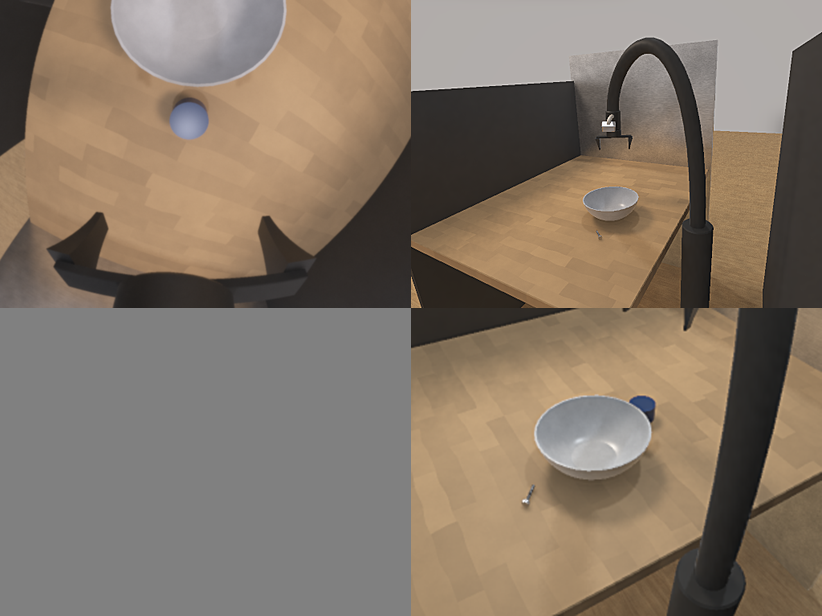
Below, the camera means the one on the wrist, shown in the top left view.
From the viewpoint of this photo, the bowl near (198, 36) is 24 cm away.
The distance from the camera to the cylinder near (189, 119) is 26 cm.
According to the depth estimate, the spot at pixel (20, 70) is 44 cm from the camera.
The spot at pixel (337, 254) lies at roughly 41 cm from the camera.
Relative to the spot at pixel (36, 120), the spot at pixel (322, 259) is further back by 18 cm.
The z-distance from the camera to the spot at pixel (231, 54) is 23 cm.
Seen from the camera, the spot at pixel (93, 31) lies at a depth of 22 cm.
